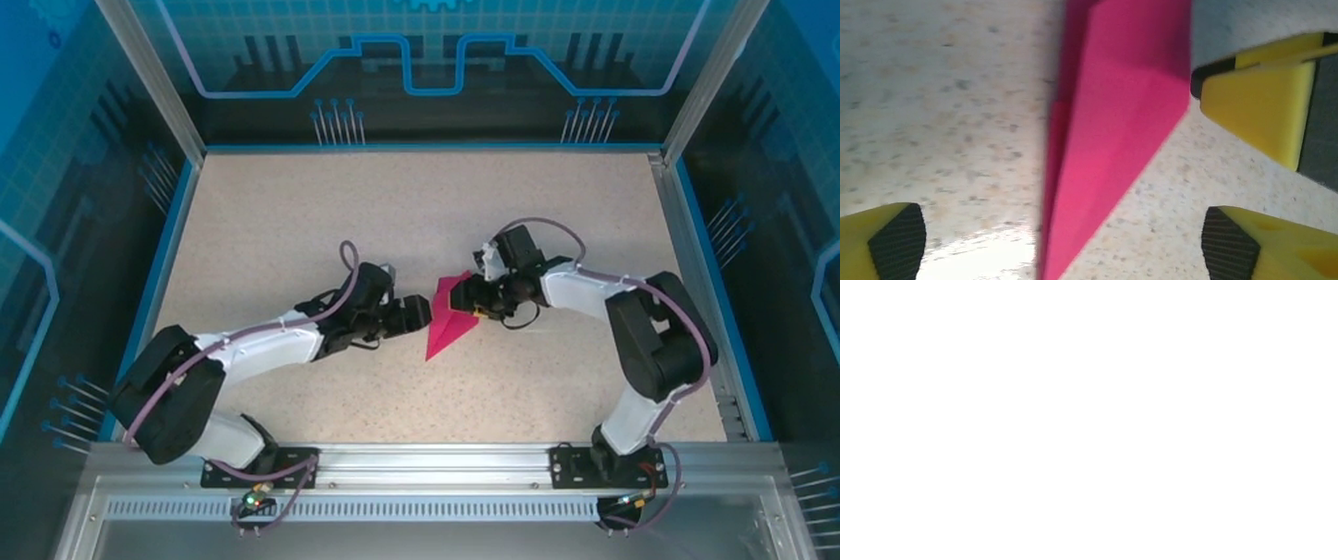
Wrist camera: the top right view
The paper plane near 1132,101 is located 9.0 centimeters from the end effector's fingertips.
